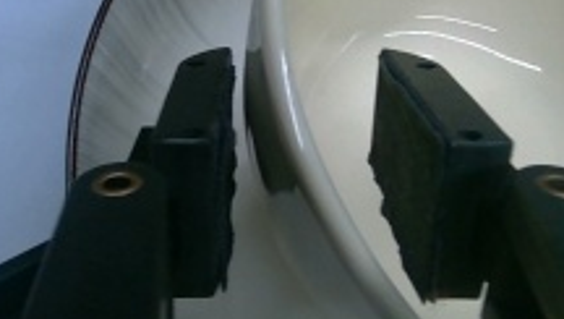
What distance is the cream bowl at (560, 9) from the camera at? approximately 13.8 centimetres
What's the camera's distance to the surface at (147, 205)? approximately 6.9 centimetres
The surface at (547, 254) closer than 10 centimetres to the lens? yes
